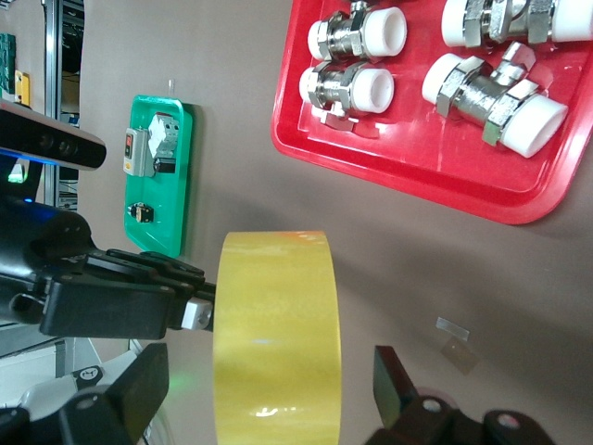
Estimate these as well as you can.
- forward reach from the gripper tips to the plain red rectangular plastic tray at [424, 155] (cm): 19.5
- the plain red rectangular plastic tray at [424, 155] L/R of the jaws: right
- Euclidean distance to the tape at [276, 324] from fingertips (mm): 17
